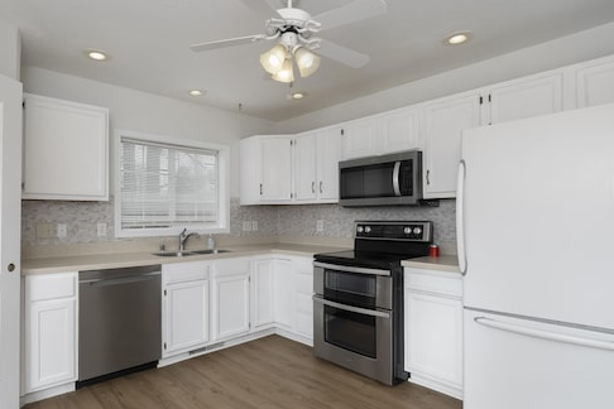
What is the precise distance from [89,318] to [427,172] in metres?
2.85

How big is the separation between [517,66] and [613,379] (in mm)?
2204

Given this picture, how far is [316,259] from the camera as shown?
3.32 metres

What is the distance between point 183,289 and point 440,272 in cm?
207

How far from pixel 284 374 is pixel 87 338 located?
1530 millimetres

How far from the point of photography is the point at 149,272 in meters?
2.86

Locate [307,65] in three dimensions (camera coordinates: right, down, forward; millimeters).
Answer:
(-5, -718, 1930)

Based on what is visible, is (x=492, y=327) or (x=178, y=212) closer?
(x=492, y=327)

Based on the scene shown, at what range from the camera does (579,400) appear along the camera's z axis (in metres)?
1.98

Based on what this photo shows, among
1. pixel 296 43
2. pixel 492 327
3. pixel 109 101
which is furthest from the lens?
pixel 109 101

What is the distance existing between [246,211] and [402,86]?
2.19m

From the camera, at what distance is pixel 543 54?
2.91 metres

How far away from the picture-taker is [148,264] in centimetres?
285

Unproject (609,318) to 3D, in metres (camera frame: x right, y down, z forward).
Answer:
(1.44, 0.55, 1.91)

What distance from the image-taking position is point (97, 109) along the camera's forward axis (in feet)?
9.48

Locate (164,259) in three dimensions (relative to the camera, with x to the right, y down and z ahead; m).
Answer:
(-1.21, 0.47, 2.99)

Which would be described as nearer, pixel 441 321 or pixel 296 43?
pixel 296 43

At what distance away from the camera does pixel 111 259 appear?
283 cm

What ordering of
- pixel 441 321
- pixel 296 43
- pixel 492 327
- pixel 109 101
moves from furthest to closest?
1. pixel 109 101
2. pixel 441 321
3. pixel 492 327
4. pixel 296 43

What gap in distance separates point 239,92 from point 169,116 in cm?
79

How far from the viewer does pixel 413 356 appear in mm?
2811

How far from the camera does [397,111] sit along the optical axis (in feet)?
10.9

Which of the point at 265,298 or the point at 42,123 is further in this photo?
the point at 265,298
